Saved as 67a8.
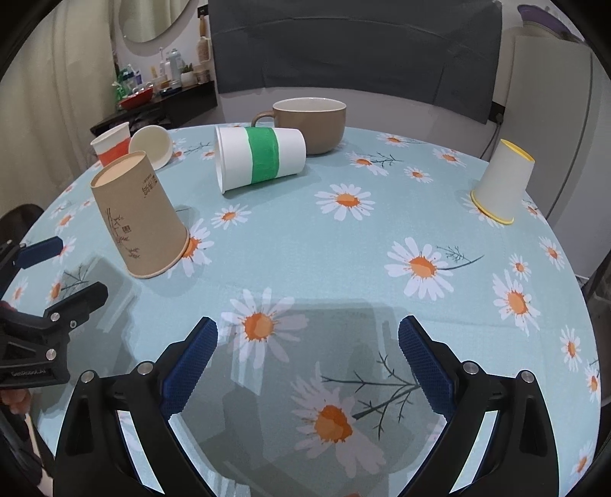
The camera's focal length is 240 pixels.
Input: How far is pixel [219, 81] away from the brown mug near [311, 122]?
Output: 91.1 centimetres
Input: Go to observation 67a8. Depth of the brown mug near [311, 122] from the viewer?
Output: 24.9 centimetres
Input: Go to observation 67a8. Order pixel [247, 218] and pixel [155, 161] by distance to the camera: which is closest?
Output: Pixel [247, 218]
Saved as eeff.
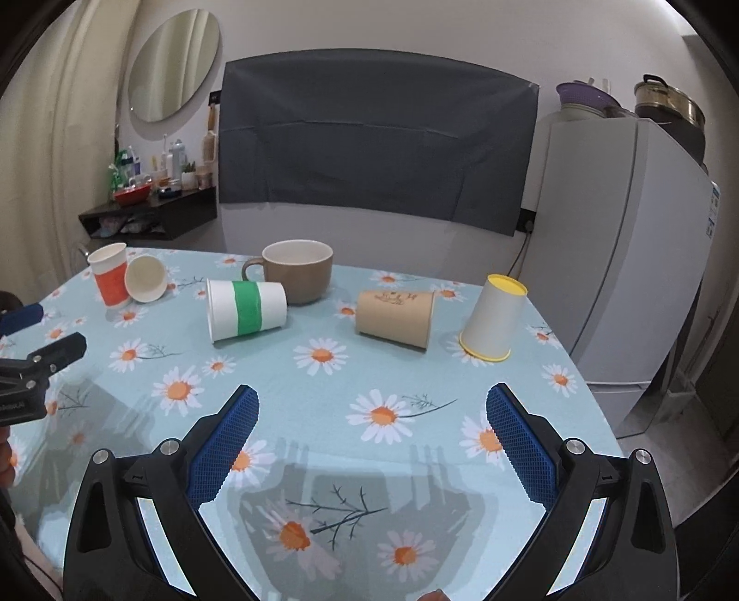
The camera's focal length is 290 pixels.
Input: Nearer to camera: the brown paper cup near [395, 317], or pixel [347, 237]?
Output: The brown paper cup near [395, 317]
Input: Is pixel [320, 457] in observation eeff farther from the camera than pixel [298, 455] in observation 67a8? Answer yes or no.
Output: Yes
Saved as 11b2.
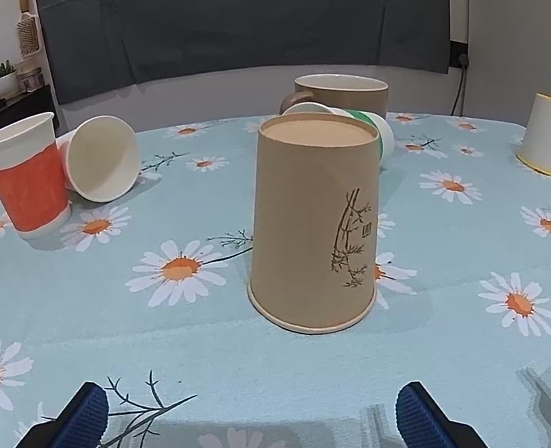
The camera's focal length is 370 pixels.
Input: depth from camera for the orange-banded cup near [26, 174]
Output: 22.5 centimetres
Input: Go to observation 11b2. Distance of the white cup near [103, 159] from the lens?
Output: 29.2 centimetres
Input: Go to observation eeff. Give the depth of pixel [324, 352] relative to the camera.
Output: 31.2 centimetres
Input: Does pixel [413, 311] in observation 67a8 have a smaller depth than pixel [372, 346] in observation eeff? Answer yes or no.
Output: Yes
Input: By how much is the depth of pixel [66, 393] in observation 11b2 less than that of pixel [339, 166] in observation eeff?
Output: 75.3 centimetres
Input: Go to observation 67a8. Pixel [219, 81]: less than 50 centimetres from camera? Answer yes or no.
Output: No
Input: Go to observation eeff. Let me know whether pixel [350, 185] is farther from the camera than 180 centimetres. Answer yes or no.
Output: No
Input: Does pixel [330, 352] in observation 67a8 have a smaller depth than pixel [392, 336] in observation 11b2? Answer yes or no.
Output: Yes
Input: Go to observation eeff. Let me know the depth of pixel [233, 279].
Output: 43.8 centimetres
